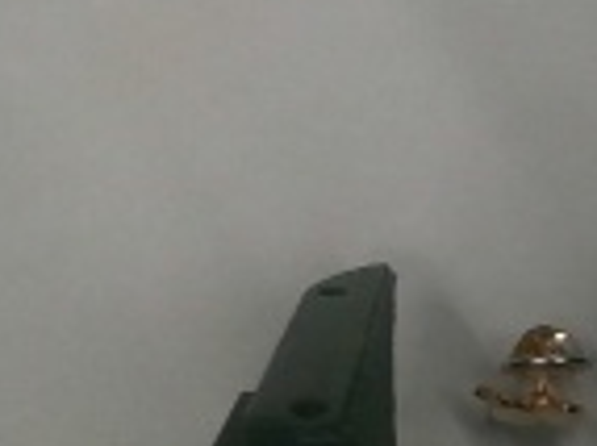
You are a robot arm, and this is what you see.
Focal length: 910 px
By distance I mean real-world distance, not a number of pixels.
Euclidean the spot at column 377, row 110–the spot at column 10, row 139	45 millimeters
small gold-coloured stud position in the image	column 532, row 377
